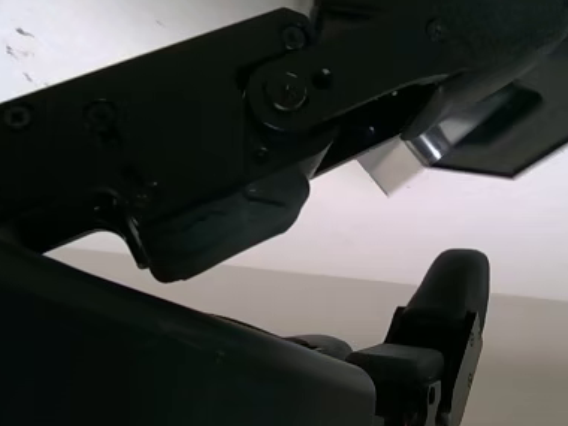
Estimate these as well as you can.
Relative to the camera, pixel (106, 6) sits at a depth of 8 inches.
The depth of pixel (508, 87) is 5 inches.
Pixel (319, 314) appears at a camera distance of 33 inches.
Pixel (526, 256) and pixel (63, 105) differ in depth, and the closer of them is pixel (63, 105).
